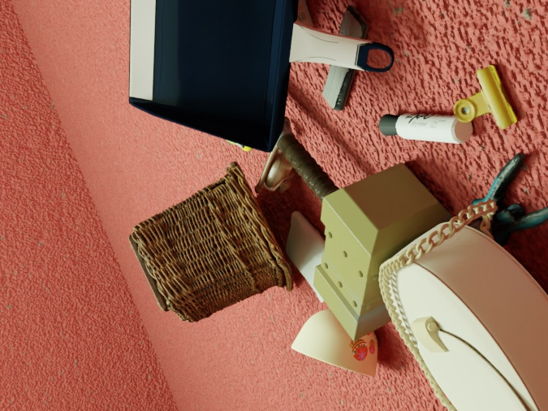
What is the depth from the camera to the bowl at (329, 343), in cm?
100.0
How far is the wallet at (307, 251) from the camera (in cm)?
104.8
